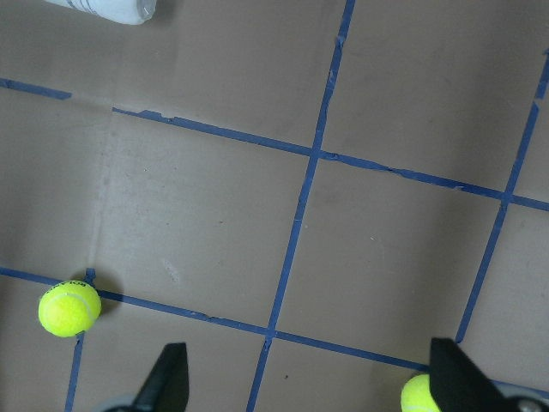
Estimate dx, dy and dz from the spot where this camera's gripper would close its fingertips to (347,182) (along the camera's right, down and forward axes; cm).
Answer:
(7.2, -8.6, 32.3)

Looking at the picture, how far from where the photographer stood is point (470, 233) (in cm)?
48.8

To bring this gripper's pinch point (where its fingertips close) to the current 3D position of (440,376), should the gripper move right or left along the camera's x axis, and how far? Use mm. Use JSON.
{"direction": "right", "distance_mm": 45}

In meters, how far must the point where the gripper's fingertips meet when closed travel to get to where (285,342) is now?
0.382

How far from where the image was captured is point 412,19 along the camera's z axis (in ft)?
1.474

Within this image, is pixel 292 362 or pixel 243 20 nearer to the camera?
pixel 243 20

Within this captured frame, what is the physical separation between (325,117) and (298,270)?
0.193 metres

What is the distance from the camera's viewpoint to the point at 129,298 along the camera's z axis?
20.42 inches

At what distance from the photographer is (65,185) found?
0.497 m

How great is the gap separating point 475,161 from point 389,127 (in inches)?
4.41

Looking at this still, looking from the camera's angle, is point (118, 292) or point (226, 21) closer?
point (226, 21)

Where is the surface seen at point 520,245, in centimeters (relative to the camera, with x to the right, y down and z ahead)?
(29.7, 5.3, 48.8)

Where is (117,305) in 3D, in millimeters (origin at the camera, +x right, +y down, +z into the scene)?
(-214, 135, 521)

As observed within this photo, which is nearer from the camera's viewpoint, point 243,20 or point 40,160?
point 243,20

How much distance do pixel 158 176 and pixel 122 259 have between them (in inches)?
4.72

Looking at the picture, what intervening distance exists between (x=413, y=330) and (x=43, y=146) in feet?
1.713

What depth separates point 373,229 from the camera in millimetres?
492

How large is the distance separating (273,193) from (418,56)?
9.14 inches

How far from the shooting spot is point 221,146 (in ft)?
1.579

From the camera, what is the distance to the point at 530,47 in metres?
0.449

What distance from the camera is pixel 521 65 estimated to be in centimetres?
45.3

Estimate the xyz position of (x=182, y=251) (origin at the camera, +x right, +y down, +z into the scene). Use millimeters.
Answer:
(-124, 62, 506)

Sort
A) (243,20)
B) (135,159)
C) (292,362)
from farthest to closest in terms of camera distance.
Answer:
(292,362) > (135,159) > (243,20)

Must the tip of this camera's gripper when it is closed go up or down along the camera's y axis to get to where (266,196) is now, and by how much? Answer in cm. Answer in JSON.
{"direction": "up", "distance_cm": 6.8}

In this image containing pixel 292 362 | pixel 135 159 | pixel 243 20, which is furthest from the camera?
pixel 292 362

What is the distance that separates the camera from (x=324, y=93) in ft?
1.530

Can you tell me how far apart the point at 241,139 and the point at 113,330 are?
30.6 centimetres
